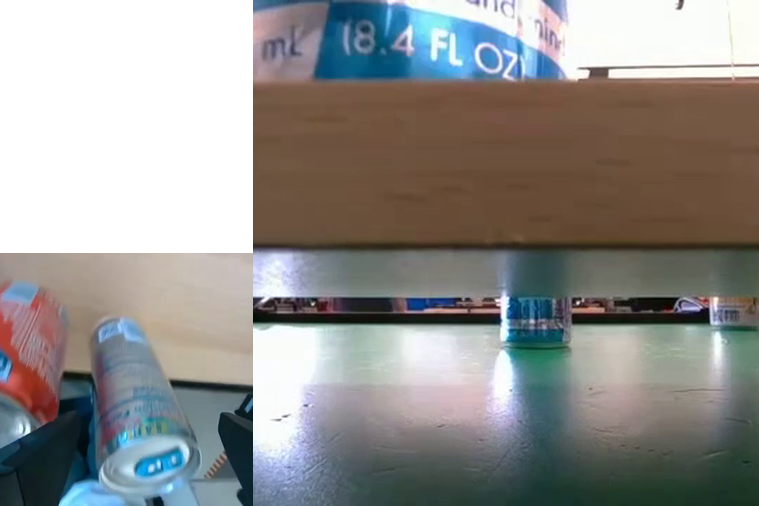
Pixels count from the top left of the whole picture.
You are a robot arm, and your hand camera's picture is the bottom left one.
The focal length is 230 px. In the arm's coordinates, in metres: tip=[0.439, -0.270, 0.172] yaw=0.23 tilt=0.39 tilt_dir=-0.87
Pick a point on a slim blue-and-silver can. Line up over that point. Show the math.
Slim blue-and-silver can: at (137, 422)
Spot straight below the gripper: (150, 421)
Offset right in the image ~ -0.007 m
Offset up in the image ~ 0.005 m
Image right, in the arm's axes = (cos(yaw), sin(yaw)) = (cos(0.23), sin(0.23)) = (0.974, 0.228)
Image up, in the arm's axes = (-sin(yaw), cos(yaw)) = (-0.228, 0.974)
Move = offset right * image right + offset up * image up = -0.007 * (0.974, 0.228) + 0.005 * (-0.228, 0.974) = (-0.008, 0.003) m
Target = tip + move = (0.439, -0.270) + (-0.008, 0.003) = (0.431, -0.267) m
Length of the move = sqrt((-0.008)**2 + 0.003**2) = 0.009 m
Lined up before the move (within 0.02 m)? 0.009 < 0.02, so yes
